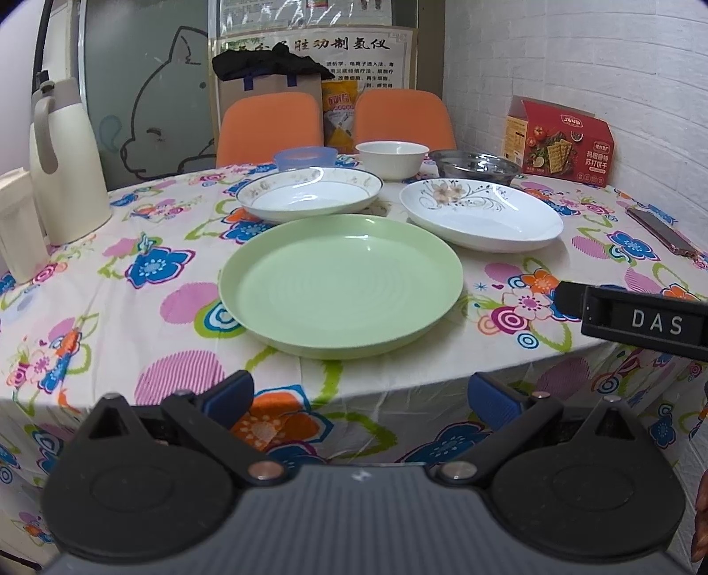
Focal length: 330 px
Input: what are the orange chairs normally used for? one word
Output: Sitting
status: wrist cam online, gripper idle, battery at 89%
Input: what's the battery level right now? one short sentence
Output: The battery is at 89%.
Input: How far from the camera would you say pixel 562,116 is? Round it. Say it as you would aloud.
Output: fifty-two centimetres
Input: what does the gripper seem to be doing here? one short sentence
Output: It seems to be getting ready to handle the dishes on the table.
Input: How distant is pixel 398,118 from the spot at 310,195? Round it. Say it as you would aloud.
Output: seventy-seven centimetres
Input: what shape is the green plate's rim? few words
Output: Round, roughly circular
